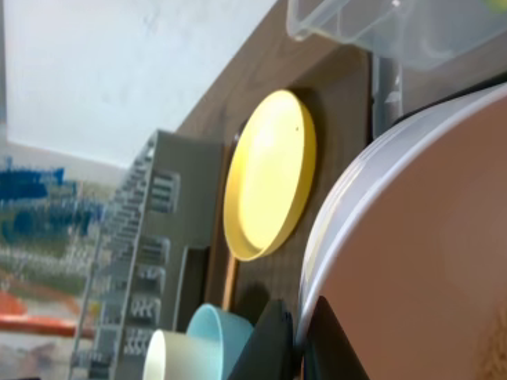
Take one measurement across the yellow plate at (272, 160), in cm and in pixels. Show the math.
True size: about 18.1 cm
Opposite edges: (246, 260), (293, 95)
Size in the image = sqrt((293 - 246)^2 + (260 - 95)^2) = 172 px
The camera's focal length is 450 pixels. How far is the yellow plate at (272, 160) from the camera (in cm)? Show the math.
Depth = focal length * true size / size in the image = 450 * 18.1 / 172 = 47.4 cm
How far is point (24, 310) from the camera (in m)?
1.043
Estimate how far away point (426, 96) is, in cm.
30.7
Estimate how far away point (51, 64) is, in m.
0.823
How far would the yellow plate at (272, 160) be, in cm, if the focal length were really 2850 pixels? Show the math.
Depth = focal length * true size / size in the image = 2850 * 18.1 / 172 = 299.9 cm
